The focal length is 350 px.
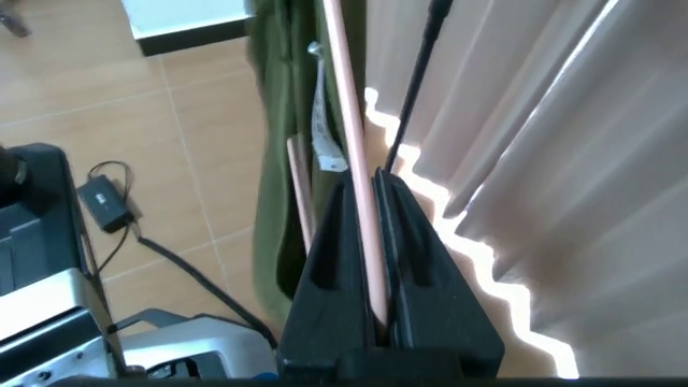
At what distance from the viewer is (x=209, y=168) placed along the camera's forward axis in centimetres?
127.9

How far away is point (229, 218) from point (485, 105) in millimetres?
860

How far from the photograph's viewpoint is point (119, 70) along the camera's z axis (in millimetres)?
1520

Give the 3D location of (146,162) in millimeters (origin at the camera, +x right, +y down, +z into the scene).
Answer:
(-729, -116, 1286)

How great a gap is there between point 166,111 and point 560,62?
136.4 cm

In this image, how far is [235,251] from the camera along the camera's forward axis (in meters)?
1.128

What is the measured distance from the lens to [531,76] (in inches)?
27.59

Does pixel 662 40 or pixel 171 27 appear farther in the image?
pixel 171 27

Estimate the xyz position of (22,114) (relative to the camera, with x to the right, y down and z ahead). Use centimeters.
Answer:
(-129.9, -32.2, 138.8)

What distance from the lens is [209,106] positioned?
1.424 meters

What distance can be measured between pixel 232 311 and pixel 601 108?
40.78 inches

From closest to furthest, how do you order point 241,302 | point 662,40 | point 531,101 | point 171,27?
point 662,40 → point 531,101 → point 241,302 → point 171,27

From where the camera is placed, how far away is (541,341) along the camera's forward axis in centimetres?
98.3

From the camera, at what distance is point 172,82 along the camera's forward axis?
1.489m

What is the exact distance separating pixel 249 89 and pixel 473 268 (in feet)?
3.678

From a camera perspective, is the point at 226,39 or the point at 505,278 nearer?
the point at 505,278

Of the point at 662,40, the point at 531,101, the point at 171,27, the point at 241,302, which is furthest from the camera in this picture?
the point at 171,27

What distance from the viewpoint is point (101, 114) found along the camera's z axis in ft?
4.576

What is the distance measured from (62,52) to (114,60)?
26.0 cm

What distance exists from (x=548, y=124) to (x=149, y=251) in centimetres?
118.0

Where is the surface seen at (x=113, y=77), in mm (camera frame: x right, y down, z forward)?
(-998, -505, 1497)

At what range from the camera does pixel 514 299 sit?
3.410 ft

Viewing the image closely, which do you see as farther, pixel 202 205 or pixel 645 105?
pixel 202 205
